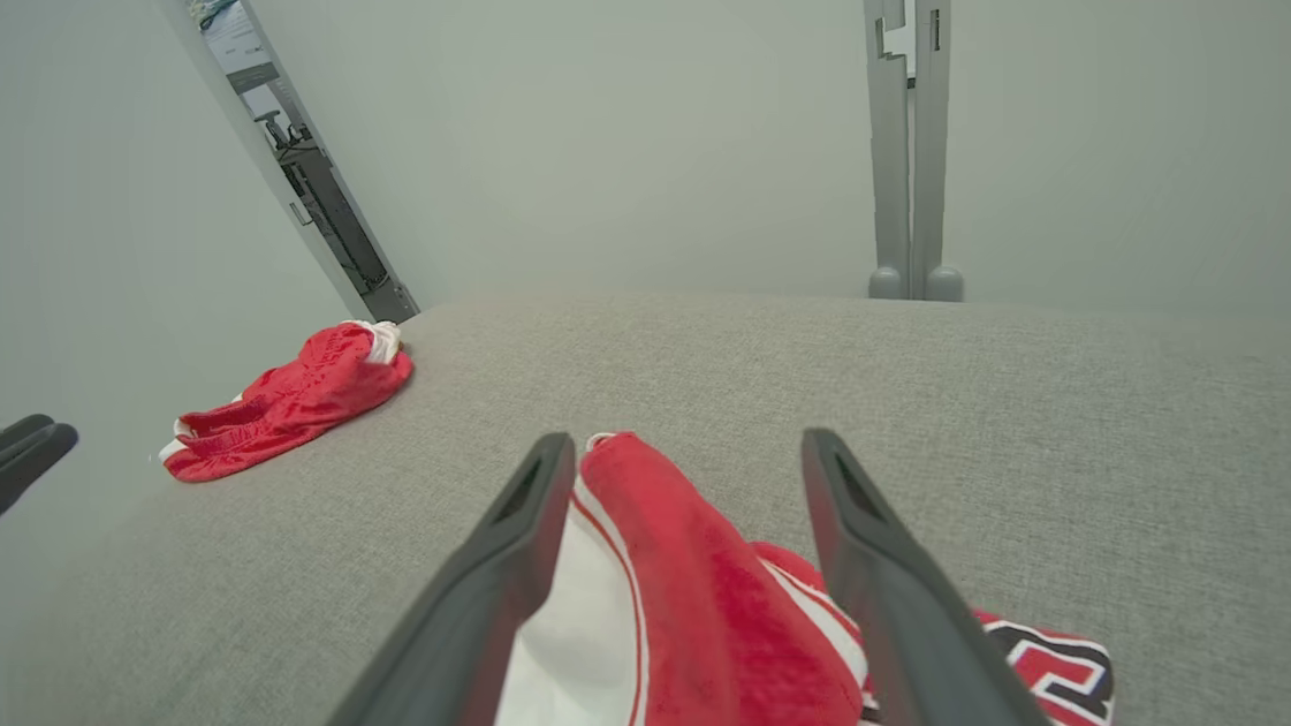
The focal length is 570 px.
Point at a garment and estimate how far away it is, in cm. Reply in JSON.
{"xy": [347, 372], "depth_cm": 41.5}
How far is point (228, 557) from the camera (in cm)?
34.5
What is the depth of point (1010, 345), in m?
0.317
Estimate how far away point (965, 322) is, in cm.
35.1
